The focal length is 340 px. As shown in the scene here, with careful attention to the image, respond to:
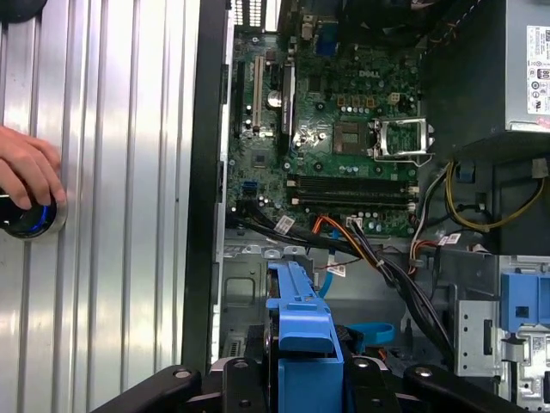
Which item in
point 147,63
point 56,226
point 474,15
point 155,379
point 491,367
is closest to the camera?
point 155,379

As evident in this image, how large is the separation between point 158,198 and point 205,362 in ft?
0.776

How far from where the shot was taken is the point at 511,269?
276mm

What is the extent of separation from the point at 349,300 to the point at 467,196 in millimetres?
203

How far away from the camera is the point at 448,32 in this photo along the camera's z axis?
14.76 inches

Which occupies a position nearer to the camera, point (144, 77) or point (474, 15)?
point (474, 15)

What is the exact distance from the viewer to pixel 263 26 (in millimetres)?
408

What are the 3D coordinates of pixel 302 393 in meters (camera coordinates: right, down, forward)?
(0.010, 0.061, 0.113)

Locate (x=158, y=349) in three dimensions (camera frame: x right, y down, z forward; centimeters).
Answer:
(-13.9, 17.0, 41.3)

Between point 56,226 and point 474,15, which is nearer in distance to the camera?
point 474,15

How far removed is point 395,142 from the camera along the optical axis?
42.1 centimetres

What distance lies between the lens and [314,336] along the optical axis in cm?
11.5

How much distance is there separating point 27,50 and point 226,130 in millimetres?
345

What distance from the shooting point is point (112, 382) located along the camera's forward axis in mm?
408

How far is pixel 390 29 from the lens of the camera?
0.351m

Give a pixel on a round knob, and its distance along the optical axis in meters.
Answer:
[26, 216], 0.366 meters

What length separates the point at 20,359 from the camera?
0.403 m

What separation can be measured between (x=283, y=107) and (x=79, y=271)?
0.311 meters
